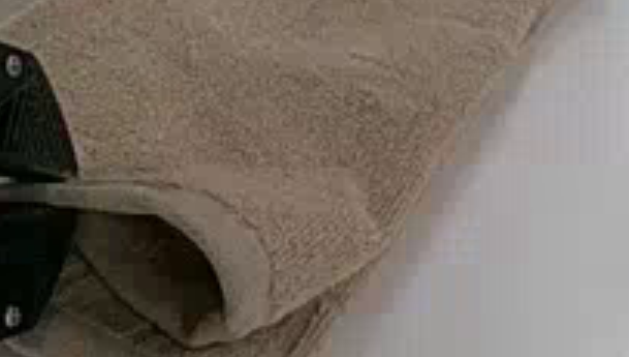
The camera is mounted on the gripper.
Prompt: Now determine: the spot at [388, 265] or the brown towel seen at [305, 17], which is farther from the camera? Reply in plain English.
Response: The brown towel seen at [305, 17] sits farther back.

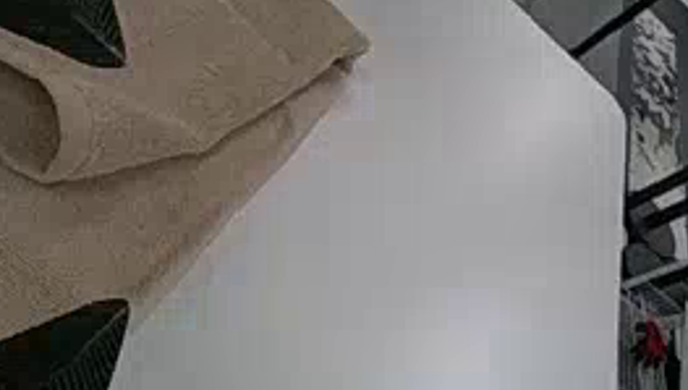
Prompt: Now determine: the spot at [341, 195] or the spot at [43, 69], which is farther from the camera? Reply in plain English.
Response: The spot at [341, 195] sits farther back.

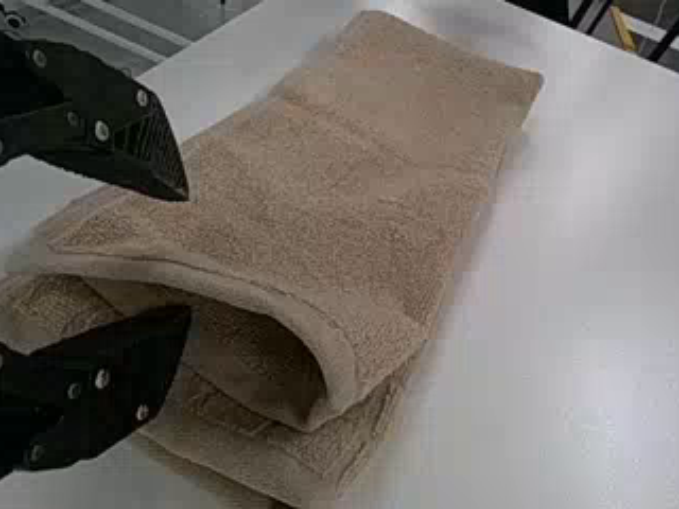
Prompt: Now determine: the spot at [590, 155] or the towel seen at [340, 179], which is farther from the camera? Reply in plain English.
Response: The spot at [590, 155] sits farther back.

